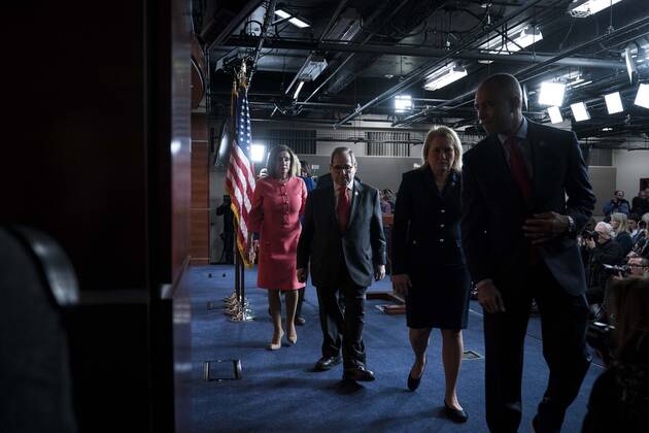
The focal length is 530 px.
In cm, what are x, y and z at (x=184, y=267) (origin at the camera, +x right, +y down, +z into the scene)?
(-30, 11, 113)

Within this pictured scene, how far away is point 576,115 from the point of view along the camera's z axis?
39.0 feet

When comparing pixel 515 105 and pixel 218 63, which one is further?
pixel 218 63

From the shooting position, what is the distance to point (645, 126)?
1642 centimetres

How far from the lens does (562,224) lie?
1927mm

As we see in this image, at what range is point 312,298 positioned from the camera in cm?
696

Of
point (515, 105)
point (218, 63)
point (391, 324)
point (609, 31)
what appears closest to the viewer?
point (515, 105)

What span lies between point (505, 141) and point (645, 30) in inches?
249

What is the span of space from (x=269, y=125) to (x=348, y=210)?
12.1 m

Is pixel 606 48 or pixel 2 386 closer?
pixel 2 386

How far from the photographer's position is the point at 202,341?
472cm

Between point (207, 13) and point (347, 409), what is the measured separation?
2.98m

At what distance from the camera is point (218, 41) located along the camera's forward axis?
484cm

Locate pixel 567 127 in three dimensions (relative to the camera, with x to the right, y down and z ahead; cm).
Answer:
(810, -297, 1755)

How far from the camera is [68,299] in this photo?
488 millimetres

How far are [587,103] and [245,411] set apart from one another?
1379 cm

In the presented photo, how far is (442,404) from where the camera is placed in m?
3.12

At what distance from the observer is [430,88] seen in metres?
11.2

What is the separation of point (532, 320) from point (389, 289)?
2.57 meters

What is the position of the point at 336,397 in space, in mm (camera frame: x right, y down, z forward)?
(73, 1114, 3238)

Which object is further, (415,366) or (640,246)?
(640,246)

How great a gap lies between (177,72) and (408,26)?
6.04 m

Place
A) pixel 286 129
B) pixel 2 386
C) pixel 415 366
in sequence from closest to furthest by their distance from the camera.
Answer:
pixel 2 386 → pixel 415 366 → pixel 286 129
